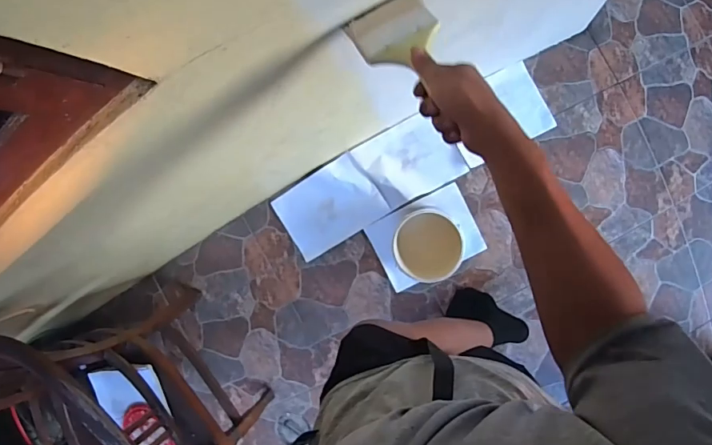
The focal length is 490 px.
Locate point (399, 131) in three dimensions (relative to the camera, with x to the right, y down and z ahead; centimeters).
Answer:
(12.5, -26.3, 140.6)

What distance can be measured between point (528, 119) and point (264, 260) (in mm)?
898

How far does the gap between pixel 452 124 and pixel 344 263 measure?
3.282ft

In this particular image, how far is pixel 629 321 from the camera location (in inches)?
13.42

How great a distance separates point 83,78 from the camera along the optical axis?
40.1 cm

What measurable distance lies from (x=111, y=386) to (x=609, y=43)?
5.695 feet

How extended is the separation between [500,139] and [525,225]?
81mm

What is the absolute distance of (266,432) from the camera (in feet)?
5.09

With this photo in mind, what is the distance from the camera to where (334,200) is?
1.42 metres

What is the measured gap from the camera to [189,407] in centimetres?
110.9

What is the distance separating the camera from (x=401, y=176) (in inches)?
55.52

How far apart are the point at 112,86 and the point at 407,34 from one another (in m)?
0.33

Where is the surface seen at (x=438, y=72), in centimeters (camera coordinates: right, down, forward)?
(8.3, -14.9, 46.9)

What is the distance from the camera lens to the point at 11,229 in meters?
0.54

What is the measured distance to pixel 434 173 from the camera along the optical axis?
1.40 metres

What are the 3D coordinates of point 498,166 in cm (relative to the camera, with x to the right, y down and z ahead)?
(13.3, -5.4, 44.3)

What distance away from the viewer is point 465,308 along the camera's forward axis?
4.597 feet

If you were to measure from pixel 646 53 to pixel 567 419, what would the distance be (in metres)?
1.39
